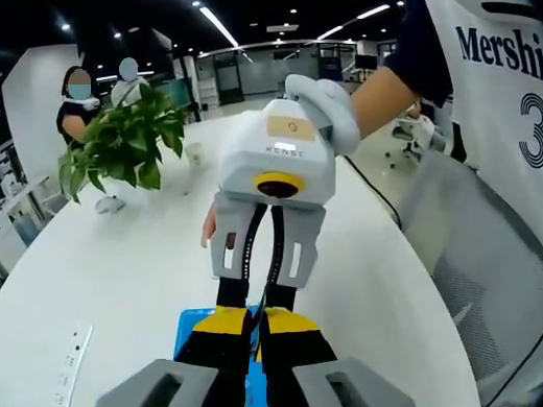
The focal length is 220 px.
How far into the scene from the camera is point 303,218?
167 millimetres

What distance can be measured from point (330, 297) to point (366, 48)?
6914mm

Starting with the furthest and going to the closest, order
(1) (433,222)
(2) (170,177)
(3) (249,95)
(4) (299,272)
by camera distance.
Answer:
(3) (249,95)
(2) (170,177)
(1) (433,222)
(4) (299,272)

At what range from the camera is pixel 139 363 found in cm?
20.2

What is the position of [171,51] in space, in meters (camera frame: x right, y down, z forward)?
(-0.809, -1.306, 1.404)

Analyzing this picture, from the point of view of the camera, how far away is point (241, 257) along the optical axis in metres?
0.158

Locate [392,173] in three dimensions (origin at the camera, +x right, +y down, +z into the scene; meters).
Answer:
(1.323, -0.329, 2.144)

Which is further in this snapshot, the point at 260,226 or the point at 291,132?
the point at 260,226

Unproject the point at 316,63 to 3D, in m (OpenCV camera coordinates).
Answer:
(1.390, -4.045, 5.358)

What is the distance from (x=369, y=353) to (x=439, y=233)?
0.242 meters

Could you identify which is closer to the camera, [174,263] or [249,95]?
[174,263]

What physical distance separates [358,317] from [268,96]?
254.86 inches

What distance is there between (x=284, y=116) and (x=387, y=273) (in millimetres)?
301

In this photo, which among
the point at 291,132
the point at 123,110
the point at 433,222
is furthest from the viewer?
the point at 123,110

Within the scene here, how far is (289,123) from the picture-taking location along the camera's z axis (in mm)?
119

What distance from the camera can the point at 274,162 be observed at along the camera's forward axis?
0.110 meters

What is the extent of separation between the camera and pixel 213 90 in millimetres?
5600

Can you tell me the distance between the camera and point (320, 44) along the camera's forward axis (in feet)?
16.481

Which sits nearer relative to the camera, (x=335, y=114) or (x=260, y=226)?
(x=335, y=114)

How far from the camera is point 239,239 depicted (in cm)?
16.1

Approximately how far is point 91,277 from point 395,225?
647 millimetres

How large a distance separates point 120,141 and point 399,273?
0.597 meters

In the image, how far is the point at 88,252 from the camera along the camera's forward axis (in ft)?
1.337
